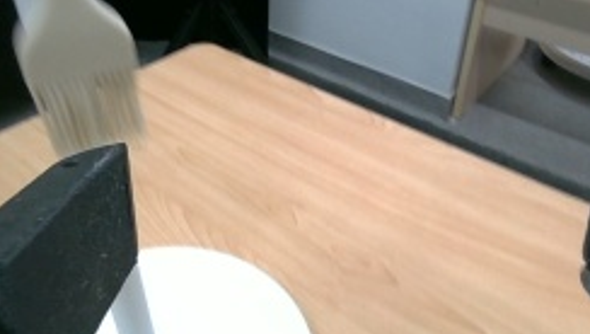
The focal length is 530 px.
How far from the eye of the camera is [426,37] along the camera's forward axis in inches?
61.30

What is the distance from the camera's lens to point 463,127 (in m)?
1.613

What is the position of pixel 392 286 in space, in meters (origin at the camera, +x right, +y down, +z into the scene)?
(0.075, 0.090, 0.401)

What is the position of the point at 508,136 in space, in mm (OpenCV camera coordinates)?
(655, -93, 1575)

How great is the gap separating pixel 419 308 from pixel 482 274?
6.3 centimetres

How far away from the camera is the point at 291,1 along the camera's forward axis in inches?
72.02

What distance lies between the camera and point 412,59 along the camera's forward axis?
64.24 inches

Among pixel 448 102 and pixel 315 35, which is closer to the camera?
pixel 448 102

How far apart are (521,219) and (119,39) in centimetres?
38.5

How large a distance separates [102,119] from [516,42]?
192.3 centimetres

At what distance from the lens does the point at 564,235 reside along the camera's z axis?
442mm

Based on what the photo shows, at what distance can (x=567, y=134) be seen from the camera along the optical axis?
1.584 meters

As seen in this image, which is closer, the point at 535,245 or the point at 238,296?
the point at 238,296

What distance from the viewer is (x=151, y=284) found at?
15.26 inches

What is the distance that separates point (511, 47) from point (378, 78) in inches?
20.25

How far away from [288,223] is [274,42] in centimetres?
161.6

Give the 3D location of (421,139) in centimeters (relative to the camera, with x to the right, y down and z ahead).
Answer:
(13.4, -2.9, 54.6)

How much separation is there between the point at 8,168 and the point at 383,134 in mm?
365

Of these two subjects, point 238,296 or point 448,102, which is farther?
point 448,102

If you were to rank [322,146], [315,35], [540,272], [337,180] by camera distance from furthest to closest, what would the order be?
[315,35] → [322,146] → [337,180] → [540,272]

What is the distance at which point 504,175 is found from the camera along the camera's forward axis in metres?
0.502

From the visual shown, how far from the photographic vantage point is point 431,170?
507mm

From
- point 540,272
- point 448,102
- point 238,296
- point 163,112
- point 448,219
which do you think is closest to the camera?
point 238,296
